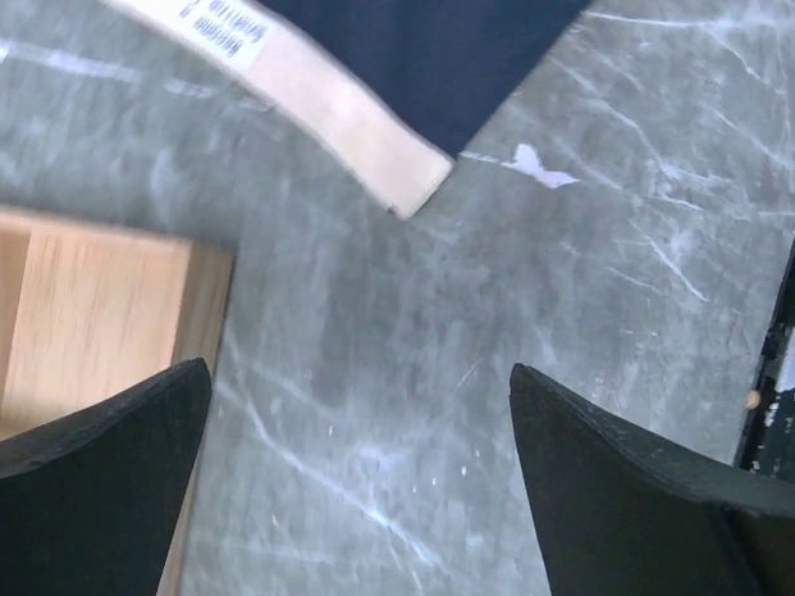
- Work out how far the gripper fingertips are from the navy cloth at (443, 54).
- About 7.4 inches
- Where is the small white label left-right relative to the gripper fingers, and how far?
- Left 2.9 inches
- Along the line the hand is pointing, how far ahead of the fingertips does the small white label lie?
- About 8.2 inches
